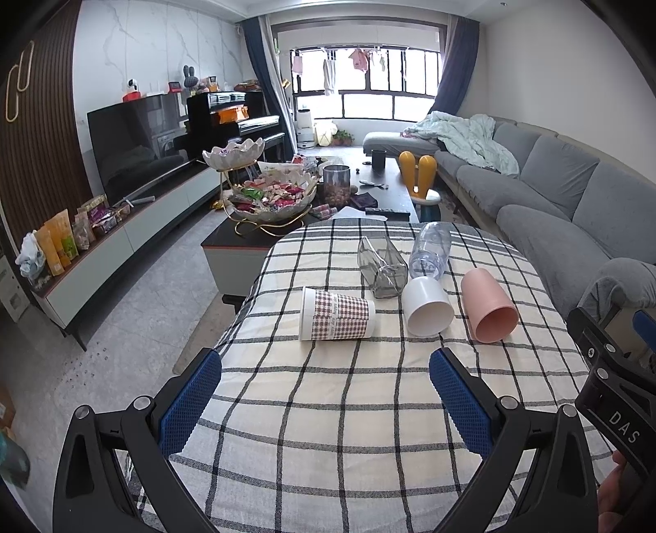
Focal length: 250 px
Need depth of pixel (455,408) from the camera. 7.8cm
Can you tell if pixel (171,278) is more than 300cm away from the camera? no
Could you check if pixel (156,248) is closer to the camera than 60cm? no
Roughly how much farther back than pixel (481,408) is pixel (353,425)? 17.9cm
